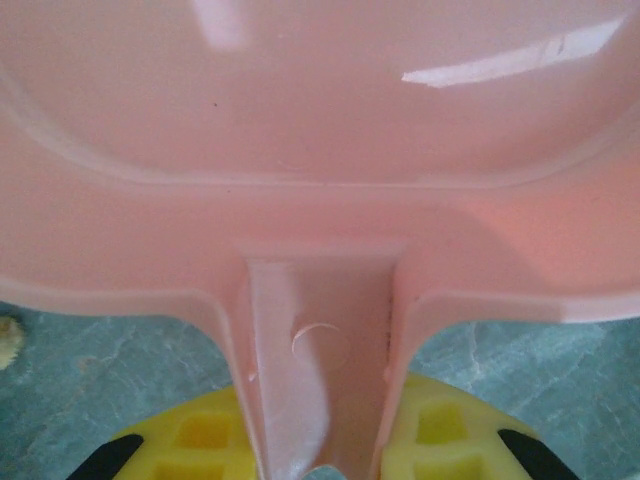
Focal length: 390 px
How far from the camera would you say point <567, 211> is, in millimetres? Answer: Roughly 63 millimetres from the viewpoint.
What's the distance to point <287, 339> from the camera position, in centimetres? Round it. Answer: Roughly 6 centimetres from the viewpoint.
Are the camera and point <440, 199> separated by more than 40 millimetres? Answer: Yes.
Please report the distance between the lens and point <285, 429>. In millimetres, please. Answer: 72 millimetres from the camera.
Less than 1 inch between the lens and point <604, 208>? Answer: No.
